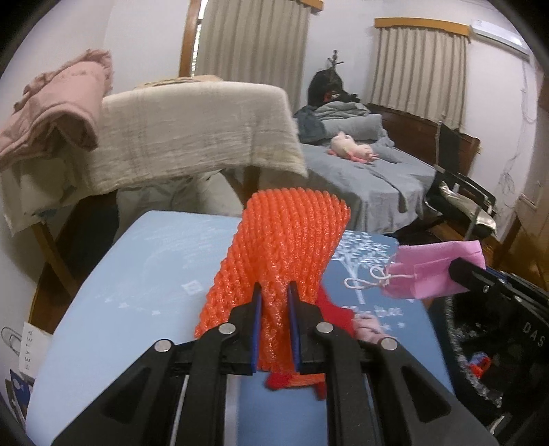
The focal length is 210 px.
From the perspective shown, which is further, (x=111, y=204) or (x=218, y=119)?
(x=111, y=204)

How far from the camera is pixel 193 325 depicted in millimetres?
228

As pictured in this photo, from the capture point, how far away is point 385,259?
0.368 m

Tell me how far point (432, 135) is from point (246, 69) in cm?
235.4

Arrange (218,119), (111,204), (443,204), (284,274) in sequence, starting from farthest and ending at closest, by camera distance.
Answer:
1. (111,204)
2. (443,204)
3. (218,119)
4. (284,274)

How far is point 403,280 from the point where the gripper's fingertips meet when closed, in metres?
0.100

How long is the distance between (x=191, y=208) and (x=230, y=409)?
1.389 m

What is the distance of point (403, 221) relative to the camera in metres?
1.089

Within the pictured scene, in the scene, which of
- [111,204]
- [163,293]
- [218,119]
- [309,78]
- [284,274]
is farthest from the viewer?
[309,78]

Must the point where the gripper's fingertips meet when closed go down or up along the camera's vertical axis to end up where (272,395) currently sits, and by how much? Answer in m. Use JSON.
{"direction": "down", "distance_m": 0.132}

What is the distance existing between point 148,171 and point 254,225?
0.509 metres

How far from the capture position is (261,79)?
208.1 cm

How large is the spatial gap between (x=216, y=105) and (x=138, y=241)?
40.6 cm

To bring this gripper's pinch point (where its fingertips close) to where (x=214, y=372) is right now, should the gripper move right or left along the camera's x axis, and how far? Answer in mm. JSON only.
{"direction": "left", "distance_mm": 19}

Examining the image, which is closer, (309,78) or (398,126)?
(398,126)

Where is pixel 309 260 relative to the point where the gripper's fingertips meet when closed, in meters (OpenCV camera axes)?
(0.023, -0.018, 0.003)

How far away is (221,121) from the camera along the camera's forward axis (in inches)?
20.41

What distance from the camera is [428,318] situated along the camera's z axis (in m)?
0.255

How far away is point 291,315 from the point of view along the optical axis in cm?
9.2

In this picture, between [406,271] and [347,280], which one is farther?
[347,280]

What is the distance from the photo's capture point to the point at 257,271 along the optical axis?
4.84 inches

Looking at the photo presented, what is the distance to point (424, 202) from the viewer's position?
111.7cm

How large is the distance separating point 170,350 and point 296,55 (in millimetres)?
3123

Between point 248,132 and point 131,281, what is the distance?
0.514 metres

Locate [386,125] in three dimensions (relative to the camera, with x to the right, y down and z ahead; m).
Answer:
(1.551, -1.501, 2.345)

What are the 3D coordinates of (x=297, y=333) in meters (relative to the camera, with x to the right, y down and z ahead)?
(0.009, 0.040, 0.078)

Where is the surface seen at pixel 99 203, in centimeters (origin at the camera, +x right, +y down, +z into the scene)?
(-153.5, -26.3, 135.2)
